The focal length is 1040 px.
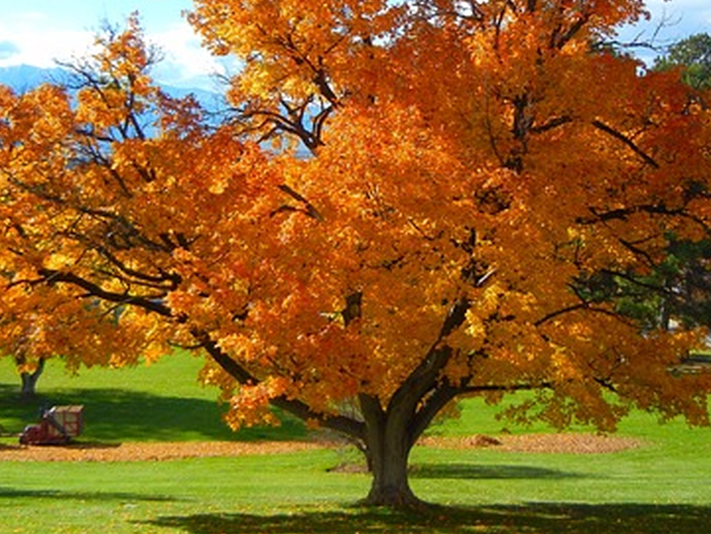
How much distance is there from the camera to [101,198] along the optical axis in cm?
1713

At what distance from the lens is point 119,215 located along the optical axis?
1712 centimetres

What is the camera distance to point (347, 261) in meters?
15.8

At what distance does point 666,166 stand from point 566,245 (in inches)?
93.1

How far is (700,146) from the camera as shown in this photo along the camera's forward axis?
17.2 m

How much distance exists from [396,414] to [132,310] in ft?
17.2

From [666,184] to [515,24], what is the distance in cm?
386

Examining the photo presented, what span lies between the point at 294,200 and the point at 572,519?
782cm

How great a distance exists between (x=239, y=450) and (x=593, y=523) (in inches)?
851

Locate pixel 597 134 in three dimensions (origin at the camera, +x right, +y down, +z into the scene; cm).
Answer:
(414, -225, 1759)

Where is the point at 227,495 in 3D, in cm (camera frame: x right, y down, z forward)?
(-300, 535, 2497)

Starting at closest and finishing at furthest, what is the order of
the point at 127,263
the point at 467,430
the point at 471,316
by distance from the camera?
the point at 471,316 → the point at 127,263 → the point at 467,430

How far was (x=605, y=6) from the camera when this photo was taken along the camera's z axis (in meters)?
17.2

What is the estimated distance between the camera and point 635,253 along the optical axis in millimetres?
18605

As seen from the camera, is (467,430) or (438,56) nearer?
(438,56)

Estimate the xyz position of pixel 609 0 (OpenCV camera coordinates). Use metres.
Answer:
(4.30, -4.49, 17.25)

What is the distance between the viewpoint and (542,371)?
16866mm

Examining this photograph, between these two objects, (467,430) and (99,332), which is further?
(467,430)

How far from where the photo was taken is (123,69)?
1731 cm

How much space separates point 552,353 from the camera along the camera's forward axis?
16.7 metres

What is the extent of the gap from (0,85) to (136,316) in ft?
15.4

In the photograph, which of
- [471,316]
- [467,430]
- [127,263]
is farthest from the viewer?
[467,430]
